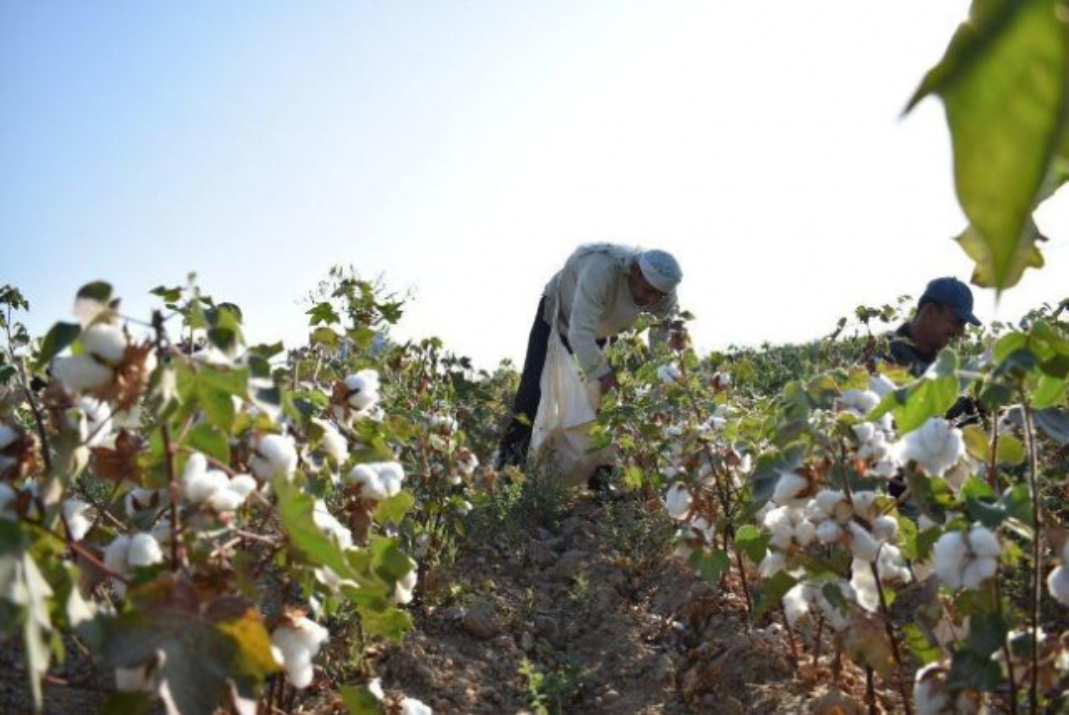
(1) Does the open cotton boll at x=299, y=649 fit in 0.07 m of space side to side?
Solution: yes
(2) Work out how far the open cotton boll at x=299, y=649 is from the camera's viewpoint. [meters] Roughly is fine. Number only.
Solution: 1.8
